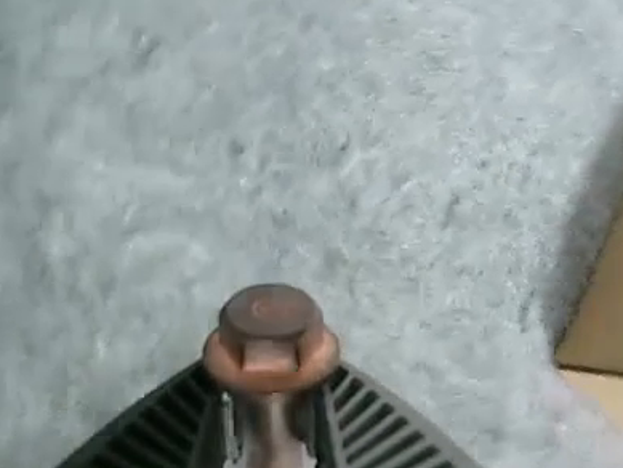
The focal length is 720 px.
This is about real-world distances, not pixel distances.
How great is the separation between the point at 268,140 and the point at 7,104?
8.7cm

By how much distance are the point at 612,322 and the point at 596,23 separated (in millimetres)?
143

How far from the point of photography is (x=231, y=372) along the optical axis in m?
0.111

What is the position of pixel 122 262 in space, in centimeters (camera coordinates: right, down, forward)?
(-6.0, 0.9, 22.9)

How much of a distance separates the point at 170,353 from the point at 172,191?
0.053 metres

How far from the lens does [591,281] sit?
13.45 inches

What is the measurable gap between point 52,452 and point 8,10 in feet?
0.435

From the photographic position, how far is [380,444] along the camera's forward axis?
98mm

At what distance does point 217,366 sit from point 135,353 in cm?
12.5

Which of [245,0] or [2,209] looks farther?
[245,0]

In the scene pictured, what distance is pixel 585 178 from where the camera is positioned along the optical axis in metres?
0.346

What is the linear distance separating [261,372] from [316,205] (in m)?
0.162

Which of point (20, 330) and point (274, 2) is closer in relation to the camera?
point (20, 330)

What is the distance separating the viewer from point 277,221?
0.259 metres

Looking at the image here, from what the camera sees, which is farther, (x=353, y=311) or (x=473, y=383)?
(x=473, y=383)

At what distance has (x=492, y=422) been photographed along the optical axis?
1.002ft

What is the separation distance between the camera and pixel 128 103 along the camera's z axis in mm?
234

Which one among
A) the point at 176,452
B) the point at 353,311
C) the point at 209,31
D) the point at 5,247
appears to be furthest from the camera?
the point at 353,311

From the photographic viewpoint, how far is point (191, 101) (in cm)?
24.5

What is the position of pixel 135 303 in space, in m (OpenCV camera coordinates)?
(-0.057, 0.022, 0.230)

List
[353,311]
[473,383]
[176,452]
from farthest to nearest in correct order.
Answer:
[473,383]
[353,311]
[176,452]

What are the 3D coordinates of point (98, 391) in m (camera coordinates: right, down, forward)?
(-0.066, 0.049, 0.222)

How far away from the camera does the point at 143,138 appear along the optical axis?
0.772 feet
